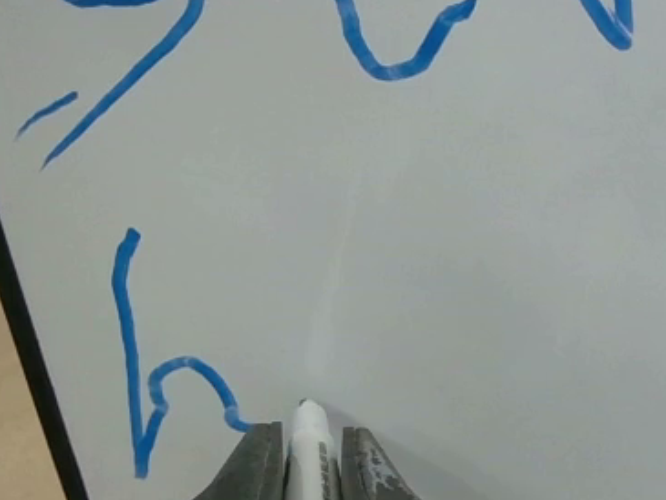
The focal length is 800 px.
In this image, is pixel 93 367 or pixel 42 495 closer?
pixel 93 367

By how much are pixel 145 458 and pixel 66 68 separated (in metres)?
0.09

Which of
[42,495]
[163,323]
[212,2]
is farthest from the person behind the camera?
[42,495]

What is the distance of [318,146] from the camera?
0.16 meters

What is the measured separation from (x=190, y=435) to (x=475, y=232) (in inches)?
3.25

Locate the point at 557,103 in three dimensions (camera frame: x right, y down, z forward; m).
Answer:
(0.042, -0.028, 0.153)

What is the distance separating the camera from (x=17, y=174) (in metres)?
0.16

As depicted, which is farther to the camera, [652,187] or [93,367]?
[93,367]

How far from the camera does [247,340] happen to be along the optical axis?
17.4cm

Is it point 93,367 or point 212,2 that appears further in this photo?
point 93,367

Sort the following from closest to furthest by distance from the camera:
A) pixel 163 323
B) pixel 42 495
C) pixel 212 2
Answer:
pixel 212 2 < pixel 163 323 < pixel 42 495

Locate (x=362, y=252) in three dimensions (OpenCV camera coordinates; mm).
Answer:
(6, 1, 165)

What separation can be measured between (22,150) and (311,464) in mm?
88

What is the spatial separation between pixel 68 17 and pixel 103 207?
0.122 ft

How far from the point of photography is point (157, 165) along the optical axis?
0.16 meters

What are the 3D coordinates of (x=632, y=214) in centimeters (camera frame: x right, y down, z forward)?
(6.0, -0.7, 16.0)

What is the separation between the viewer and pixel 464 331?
17.0 centimetres

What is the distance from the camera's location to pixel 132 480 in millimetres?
194

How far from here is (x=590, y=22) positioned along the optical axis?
0.485ft

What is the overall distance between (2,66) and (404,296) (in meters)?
0.09

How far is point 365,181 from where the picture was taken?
0.16 metres

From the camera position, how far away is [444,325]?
17.0 centimetres

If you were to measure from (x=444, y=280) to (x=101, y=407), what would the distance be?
0.09m
